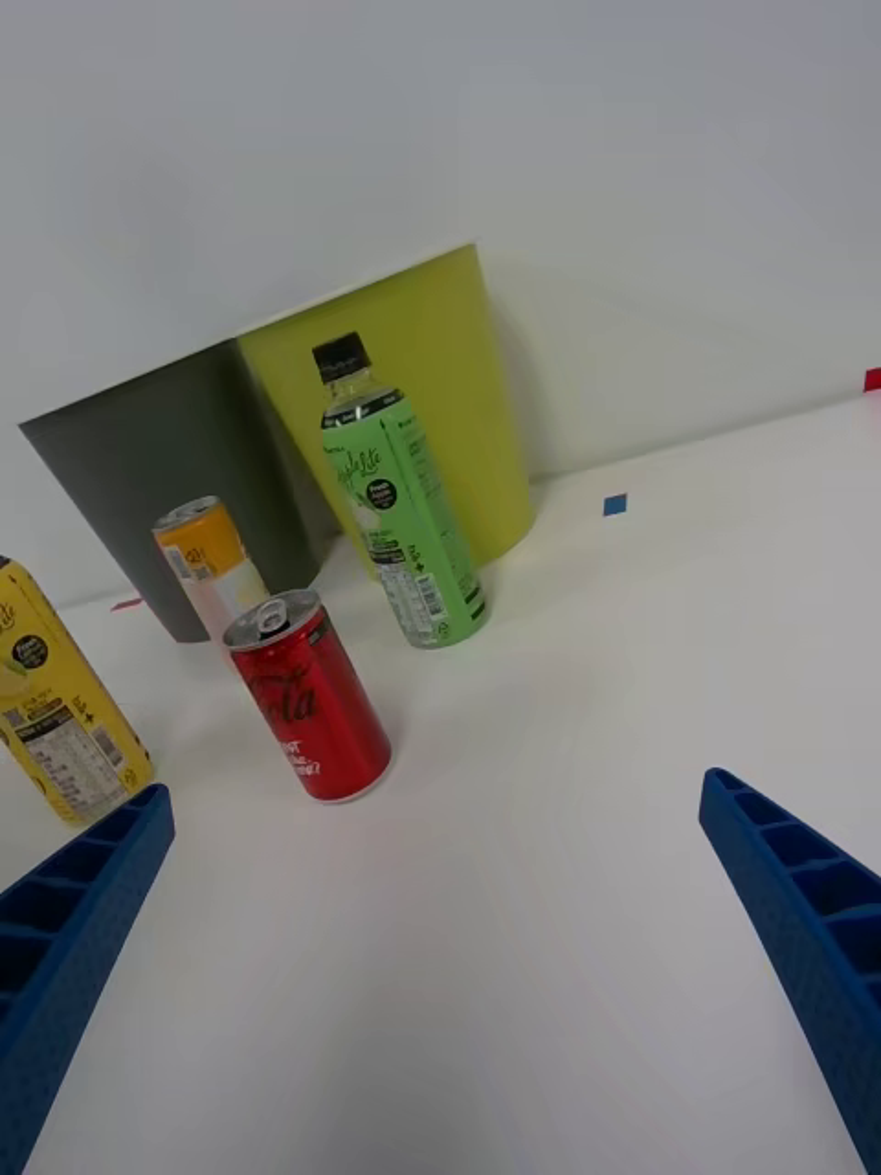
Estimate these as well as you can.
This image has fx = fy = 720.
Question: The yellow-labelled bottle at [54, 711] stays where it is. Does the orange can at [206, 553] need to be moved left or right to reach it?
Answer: left

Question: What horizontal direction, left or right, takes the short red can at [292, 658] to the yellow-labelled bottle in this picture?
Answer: left

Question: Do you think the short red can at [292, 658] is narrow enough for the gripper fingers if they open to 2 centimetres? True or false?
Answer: false

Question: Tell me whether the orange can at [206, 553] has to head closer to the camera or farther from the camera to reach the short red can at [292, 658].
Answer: closer

